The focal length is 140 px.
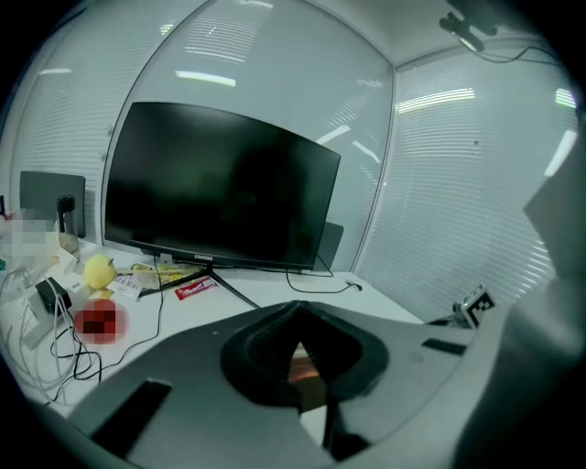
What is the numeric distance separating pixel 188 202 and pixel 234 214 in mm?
114

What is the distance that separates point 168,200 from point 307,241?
14.62 inches

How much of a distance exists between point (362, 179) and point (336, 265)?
1.643 feet

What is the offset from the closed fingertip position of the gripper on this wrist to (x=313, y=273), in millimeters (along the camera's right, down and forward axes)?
(82, 136, 540)

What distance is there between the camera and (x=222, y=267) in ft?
1.588

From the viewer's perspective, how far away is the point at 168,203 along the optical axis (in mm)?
249

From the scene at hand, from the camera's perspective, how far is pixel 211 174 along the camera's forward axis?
0.894 feet

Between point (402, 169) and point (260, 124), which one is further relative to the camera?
point (402, 169)

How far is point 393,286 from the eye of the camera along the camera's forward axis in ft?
1.950

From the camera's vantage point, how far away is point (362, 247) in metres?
0.794

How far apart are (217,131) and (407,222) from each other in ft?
2.742

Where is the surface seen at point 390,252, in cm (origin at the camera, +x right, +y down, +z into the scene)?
(50.8, 9.6, 64.7)

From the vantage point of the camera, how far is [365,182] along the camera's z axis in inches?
27.19

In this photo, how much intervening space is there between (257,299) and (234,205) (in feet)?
0.888

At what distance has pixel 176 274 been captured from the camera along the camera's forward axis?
1.095 ft

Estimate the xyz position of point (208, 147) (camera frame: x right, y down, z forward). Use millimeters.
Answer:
(-197, -199, 254)

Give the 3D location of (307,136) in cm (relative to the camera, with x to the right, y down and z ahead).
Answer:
(5.1, -40.8, 50.1)

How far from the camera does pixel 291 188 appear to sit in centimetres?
34.9

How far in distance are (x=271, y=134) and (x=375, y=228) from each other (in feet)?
2.406

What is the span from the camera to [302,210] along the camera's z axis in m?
0.374

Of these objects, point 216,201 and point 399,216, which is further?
point 399,216

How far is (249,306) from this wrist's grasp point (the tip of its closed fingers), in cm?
29.8

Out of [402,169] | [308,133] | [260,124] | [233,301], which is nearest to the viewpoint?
[260,124]

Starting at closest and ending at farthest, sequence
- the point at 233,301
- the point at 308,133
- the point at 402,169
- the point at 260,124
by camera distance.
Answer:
the point at 260,124, the point at 233,301, the point at 308,133, the point at 402,169

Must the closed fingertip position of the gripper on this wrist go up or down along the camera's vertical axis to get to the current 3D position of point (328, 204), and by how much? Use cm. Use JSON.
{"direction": "up", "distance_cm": 14.2}

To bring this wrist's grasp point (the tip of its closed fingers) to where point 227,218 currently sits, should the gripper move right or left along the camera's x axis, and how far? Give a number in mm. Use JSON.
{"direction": "left", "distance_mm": 168}
